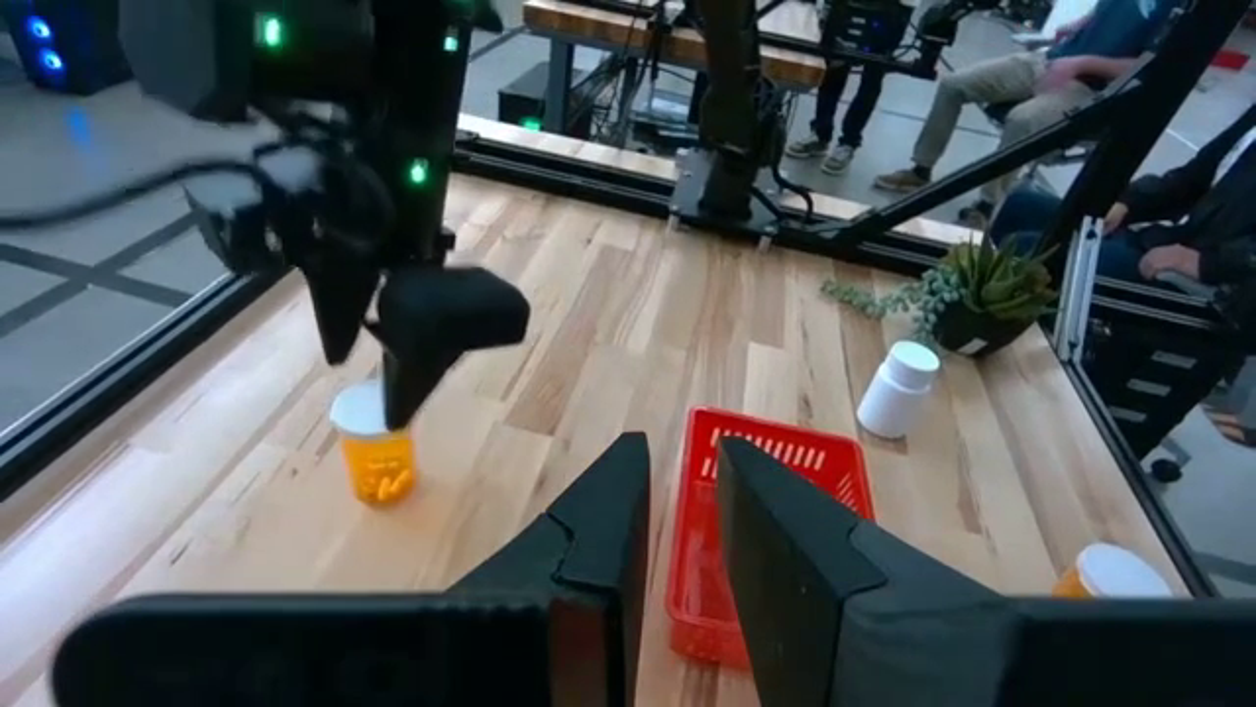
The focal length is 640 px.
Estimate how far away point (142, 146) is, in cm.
242.5
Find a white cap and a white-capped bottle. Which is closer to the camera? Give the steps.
White cap: pixel (1119, 576), depth ≈ 34.6 cm
White-capped bottle: pixel (891, 403), depth ≈ 48.6 cm
Comparison: 34.6 < 48.6
Answer: white cap
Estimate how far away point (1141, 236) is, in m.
1.719
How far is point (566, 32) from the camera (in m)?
1.607
